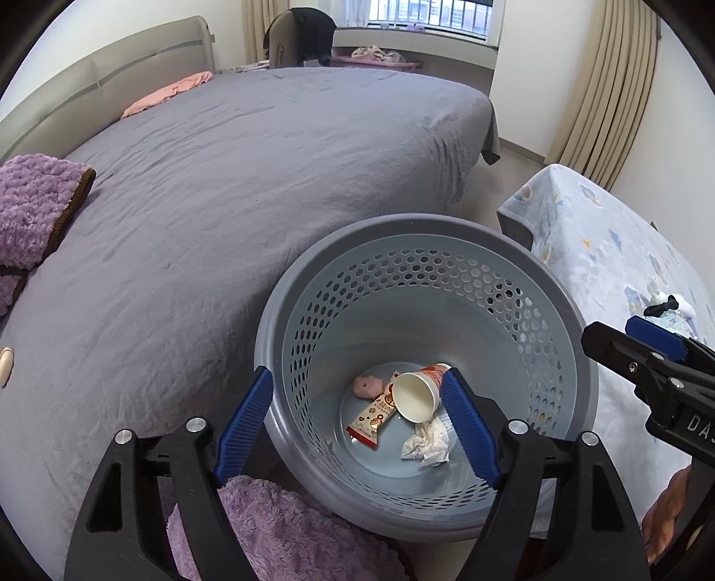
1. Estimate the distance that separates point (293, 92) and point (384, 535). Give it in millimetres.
843 mm
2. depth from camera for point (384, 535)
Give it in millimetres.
105 mm
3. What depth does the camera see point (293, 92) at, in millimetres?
568 mm
